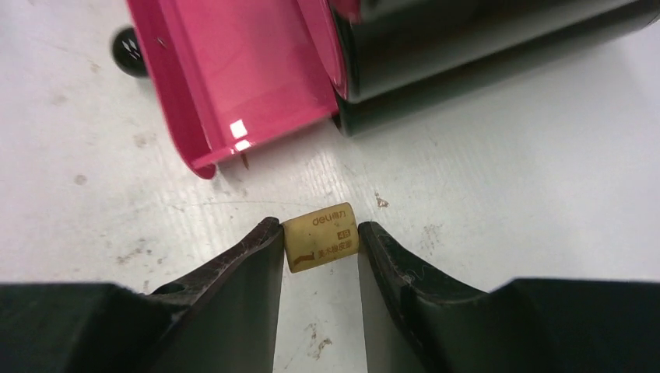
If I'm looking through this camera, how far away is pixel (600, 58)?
From where the picture was taken, pixel (600, 58) is about 227 mm away.
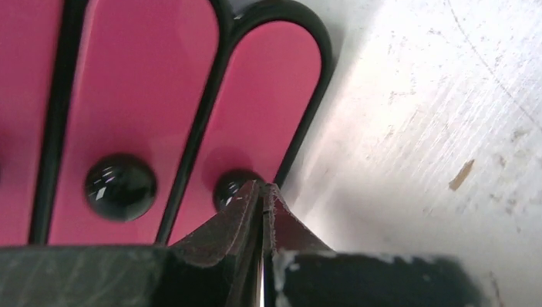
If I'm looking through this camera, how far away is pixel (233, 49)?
From where the picture was taken, pixel (233, 49) is about 150 mm away.
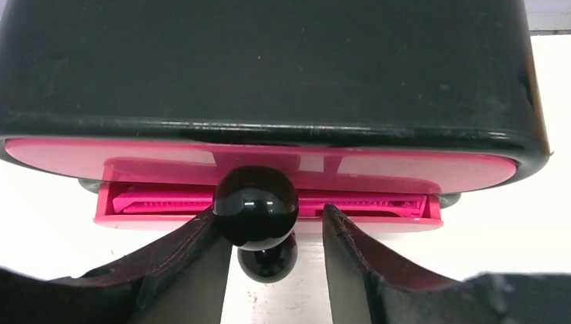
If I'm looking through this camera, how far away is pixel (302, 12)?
From where the picture was taken, pixel (302, 12) is about 104 mm away.
